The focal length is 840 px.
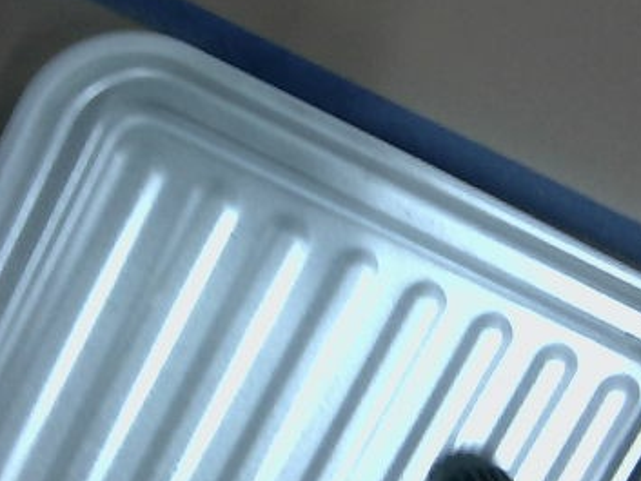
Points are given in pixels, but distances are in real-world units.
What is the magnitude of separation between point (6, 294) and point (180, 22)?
0.078m

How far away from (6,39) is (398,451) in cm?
14.1

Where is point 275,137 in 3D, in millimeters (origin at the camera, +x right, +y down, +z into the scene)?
(-11, -25, 203)

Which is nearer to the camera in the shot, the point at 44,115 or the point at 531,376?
the point at 44,115

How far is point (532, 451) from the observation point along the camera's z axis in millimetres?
226

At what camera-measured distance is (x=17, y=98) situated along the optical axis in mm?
197

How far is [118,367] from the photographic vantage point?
0.687 feet

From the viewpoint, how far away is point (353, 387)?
0.713 ft

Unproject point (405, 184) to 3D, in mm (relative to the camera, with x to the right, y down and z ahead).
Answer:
(21, -14, 209)

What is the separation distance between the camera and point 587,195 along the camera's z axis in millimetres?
219

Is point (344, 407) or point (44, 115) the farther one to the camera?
point (344, 407)

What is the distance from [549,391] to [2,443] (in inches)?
5.52

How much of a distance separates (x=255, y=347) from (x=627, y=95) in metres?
0.114

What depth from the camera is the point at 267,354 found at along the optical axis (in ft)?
0.699

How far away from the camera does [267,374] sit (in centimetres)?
21.4

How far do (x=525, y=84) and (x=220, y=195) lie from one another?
0.081 meters

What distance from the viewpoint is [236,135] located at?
0.202 meters

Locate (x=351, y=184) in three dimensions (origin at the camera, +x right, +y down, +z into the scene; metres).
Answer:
(0.008, -0.014, 0.208)

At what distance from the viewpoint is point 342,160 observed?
20.6 cm

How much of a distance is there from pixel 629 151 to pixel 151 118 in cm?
12.1
